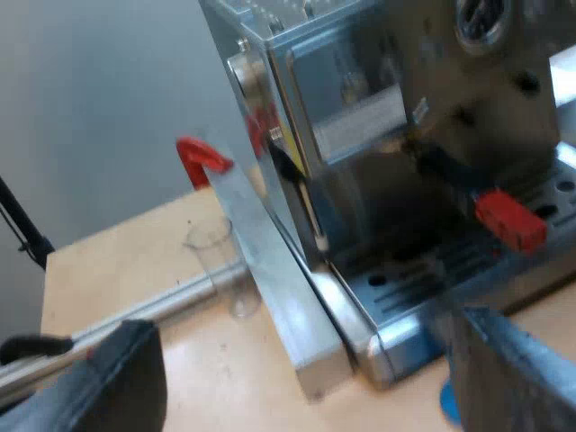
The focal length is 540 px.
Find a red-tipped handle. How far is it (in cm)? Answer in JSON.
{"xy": [502, 215], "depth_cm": 35.5}
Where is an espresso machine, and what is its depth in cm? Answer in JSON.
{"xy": [417, 166], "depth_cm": 44.3}
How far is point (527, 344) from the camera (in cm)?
9.6
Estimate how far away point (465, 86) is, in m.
0.406
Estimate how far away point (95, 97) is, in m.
1.324
